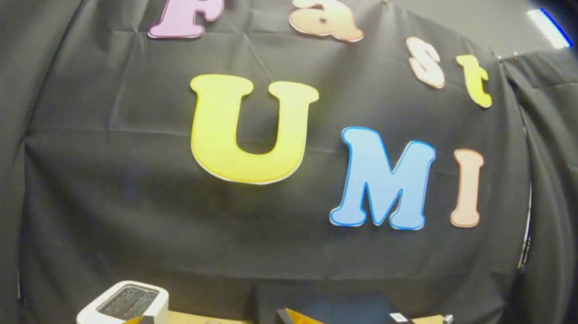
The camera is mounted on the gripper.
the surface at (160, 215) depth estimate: 641 mm.
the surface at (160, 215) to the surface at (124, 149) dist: 232 mm.
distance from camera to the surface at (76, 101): 599 mm.
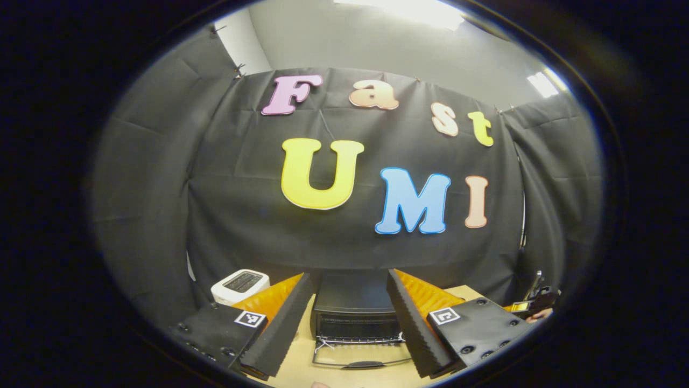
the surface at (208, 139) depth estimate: 642 mm.
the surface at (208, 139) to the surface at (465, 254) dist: 1534 mm.
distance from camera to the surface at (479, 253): 714 mm.
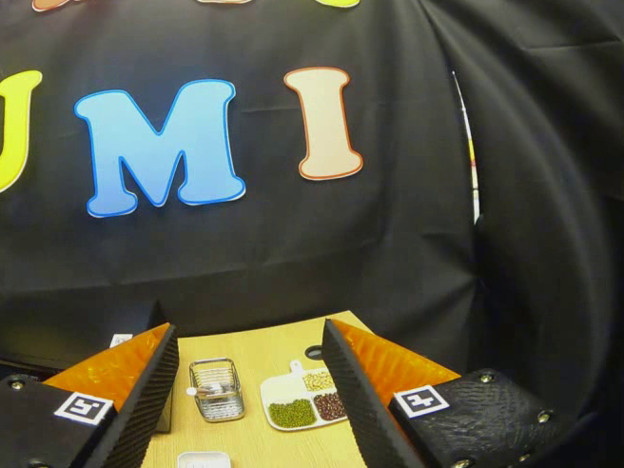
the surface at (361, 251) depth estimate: 744 mm.
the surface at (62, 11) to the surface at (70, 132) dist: 385 mm.
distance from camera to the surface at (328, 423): 379 mm.
